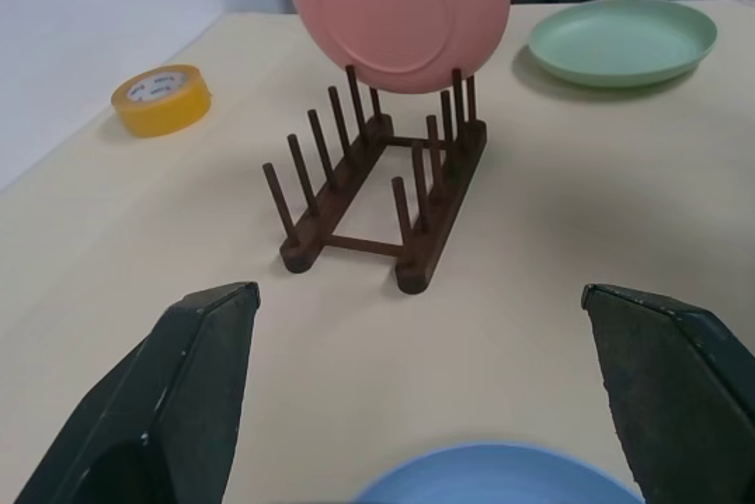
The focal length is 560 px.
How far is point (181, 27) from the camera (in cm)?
78.7
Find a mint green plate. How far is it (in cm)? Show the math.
Position in the image: (611, 41)
Opposite edges: (528, 42), (715, 42)
Size in the image = 715 - 528 = 187 px
Physical size ≈ 18.3 cm
Distance = focal length × physical size / size in the image = 560 × 18.3 / 187 = 54.8 cm
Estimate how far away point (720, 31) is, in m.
0.579
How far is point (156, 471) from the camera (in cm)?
6.1
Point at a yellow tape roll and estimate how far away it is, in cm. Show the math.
Position in the image: (159, 103)
Opposite edges: (121, 119), (204, 82)
Size in the image = √((204 - 121)² + (119 - 82)²) = 91 px
Physical size ≈ 10.1 cm
Distance = focal length × physical size / size in the image = 560 × 10.1 / 91 = 62.2 cm
